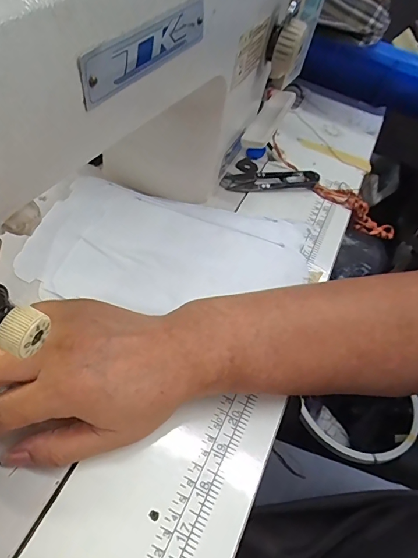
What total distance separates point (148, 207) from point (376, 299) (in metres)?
0.214

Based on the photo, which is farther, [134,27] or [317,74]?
[317,74]

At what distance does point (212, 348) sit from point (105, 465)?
0.096 metres

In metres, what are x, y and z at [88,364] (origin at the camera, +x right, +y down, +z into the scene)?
(-0.068, 0.048, 0.230)

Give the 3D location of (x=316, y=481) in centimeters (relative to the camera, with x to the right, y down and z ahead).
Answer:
(11.3, 21.4, 43.2)

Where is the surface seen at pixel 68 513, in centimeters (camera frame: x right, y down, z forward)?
(-7.9, 13.2, 23.0)

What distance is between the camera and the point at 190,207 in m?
0.394

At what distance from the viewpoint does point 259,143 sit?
0.372 m

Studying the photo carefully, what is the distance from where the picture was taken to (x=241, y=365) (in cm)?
25.8

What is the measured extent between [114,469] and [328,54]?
0.556m

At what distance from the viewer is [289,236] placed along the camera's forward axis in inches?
15.45

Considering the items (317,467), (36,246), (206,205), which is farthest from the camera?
(317,467)

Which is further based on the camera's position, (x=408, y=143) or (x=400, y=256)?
(x=400, y=256)

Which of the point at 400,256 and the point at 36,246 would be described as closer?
the point at 36,246

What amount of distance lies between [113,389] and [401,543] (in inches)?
10.42

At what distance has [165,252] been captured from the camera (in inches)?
14.03

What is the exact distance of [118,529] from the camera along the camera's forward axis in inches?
9.10

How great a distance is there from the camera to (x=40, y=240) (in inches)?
13.48

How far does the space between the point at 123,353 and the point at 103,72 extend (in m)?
0.150

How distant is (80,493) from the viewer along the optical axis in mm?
237

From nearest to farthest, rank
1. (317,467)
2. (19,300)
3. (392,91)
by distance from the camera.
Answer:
1. (19,300)
2. (317,467)
3. (392,91)

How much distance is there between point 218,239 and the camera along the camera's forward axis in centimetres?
37.5

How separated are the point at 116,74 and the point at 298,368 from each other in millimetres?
200
